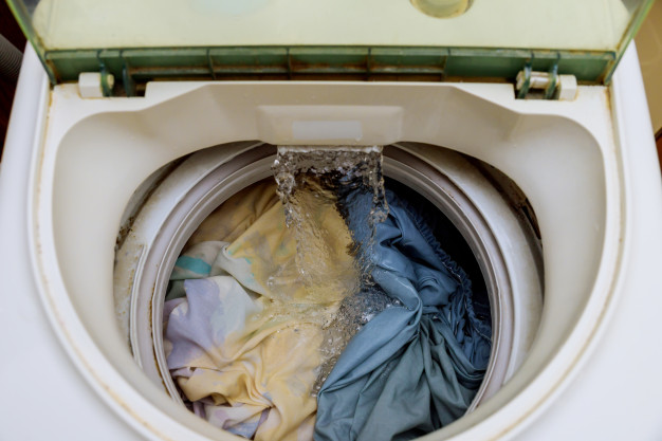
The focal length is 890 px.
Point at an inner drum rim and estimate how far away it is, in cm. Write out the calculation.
Pixel: (259, 170)
Edges: (142, 259), (500, 253)
Span in the image = √((500 − 142)² + (259 − 253)²) = 358 px
Real span ≈ 34.0 cm
Depth = focal length × real span ÷ span in the image = 890 × 34.0 ÷ 358 = 84.5 cm
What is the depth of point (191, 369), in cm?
88.6
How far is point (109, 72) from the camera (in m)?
0.728
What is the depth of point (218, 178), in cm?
86.6
